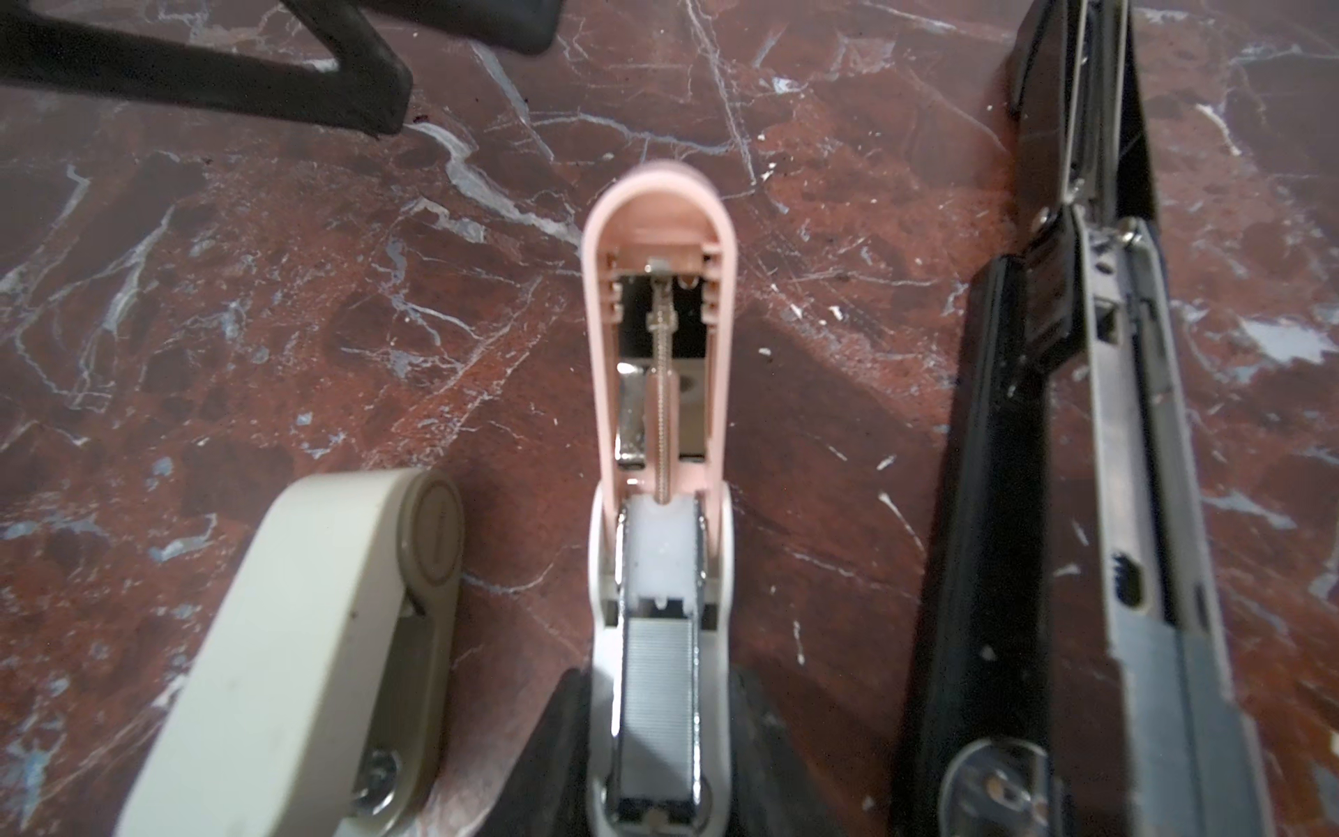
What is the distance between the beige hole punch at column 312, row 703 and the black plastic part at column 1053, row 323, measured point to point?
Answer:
About 155 mm.
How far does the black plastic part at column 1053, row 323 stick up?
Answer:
About 29 mm.
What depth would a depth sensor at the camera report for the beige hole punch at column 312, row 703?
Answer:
About 70 mm.
